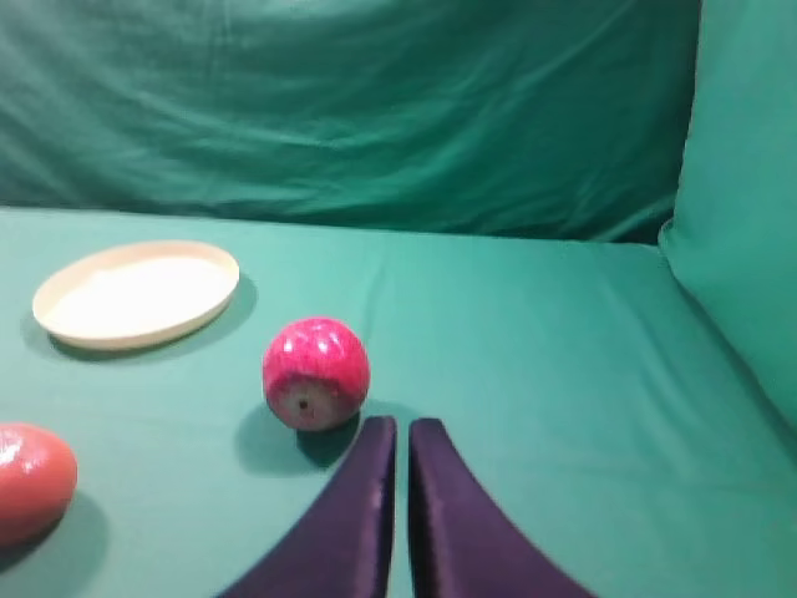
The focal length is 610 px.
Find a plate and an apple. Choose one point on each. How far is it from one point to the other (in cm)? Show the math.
Plate: at (137, 295), depth: about 61.4 cm
Apple: at (316, 370), depth: about 41.2 cm
Difference across the image: about 21.0 cm
Depth difference = 61.4 - 41.2 = 20.2 cm
Total distance = sqrt(difference across the image^2 + depth difference^2) = sqrt(21.0^2 + 20.2^2) = 29.1 cm
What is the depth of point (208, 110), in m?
0.735
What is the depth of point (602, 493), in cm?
40.3
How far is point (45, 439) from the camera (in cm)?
38.7
